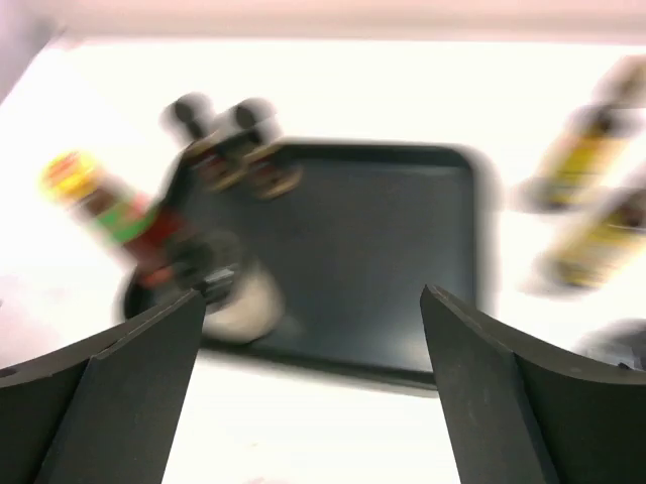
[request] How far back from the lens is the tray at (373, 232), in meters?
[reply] 0.399
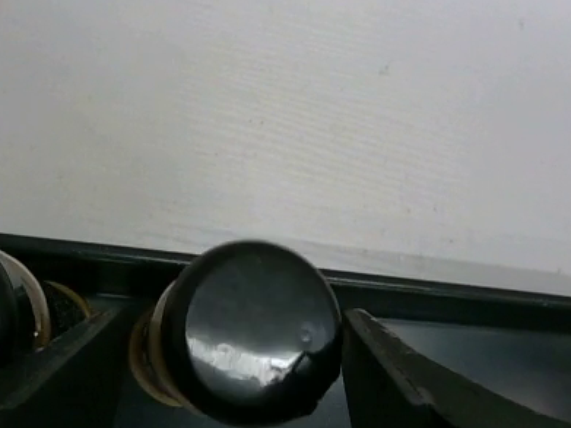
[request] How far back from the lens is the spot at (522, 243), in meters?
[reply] 0.287
